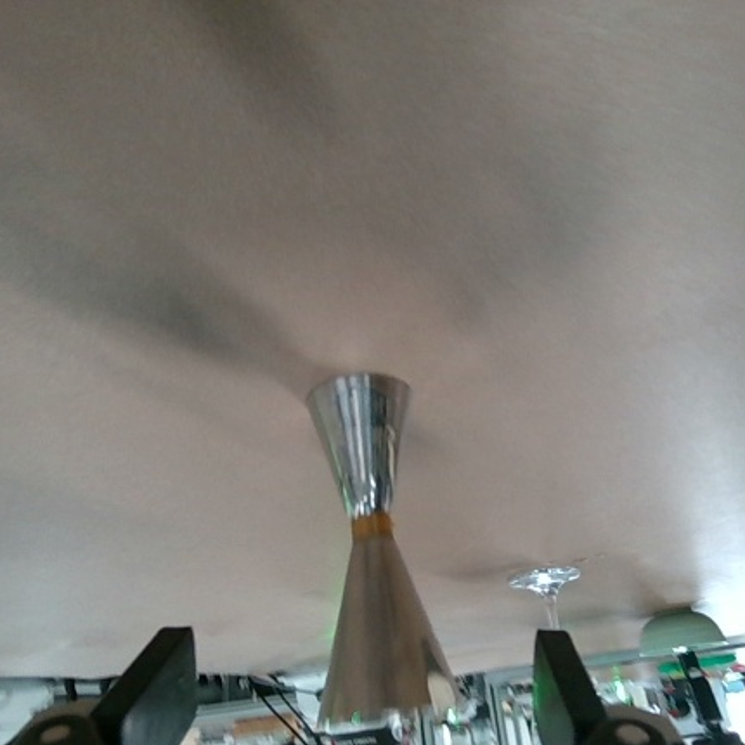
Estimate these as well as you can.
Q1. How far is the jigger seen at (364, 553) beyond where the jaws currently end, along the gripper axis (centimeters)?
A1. 6.6 cm

